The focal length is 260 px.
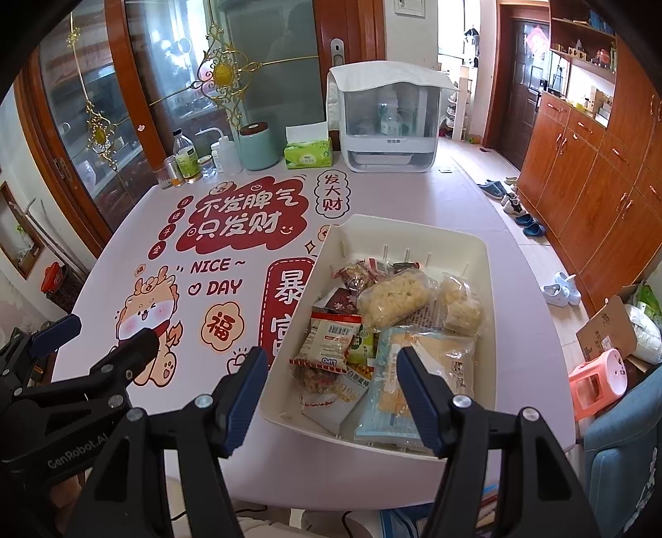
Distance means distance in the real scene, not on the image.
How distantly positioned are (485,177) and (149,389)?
2690 millimetres

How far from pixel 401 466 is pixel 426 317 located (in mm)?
197

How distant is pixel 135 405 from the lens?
29.3 cm

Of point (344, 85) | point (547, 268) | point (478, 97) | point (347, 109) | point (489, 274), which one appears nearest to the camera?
point (489, 274)

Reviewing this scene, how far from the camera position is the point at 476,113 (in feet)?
7.256

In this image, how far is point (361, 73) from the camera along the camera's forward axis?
413 mm

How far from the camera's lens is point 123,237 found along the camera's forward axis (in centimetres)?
58.2

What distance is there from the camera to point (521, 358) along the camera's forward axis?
302 mm

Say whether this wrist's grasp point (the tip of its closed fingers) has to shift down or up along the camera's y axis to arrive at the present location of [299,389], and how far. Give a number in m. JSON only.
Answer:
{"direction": "down", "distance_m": 0.094}

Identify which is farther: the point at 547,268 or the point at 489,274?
the point at 547,268

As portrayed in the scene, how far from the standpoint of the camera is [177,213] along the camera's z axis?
60.4cm

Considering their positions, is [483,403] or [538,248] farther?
[538,248]

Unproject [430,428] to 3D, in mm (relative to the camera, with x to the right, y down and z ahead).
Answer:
(34, 49, 71)

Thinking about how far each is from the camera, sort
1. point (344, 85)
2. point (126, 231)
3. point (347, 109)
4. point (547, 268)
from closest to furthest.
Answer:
point (344, 85) → point (347, 109) → point (126, 231) → point (547, 268)

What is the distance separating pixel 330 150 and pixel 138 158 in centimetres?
171.6

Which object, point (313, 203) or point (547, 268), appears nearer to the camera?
point (313, 203)

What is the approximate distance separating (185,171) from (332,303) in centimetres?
70.9

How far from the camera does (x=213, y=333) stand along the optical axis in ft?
1.223

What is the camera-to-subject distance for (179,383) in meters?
0.321

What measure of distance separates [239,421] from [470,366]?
267mm

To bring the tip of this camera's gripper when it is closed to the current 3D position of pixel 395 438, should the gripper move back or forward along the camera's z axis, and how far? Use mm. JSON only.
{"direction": "forward", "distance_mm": 81}

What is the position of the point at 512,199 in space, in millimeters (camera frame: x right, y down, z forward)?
(1425, -676, 1547)

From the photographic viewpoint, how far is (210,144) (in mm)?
672

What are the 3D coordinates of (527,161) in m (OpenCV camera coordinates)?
(1.613, -1.019, 1.433)

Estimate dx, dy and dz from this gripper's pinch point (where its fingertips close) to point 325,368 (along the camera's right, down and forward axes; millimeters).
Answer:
(-9, 59, 150)

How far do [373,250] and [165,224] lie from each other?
0.567 metres

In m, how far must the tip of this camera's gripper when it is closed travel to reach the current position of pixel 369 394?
0.145
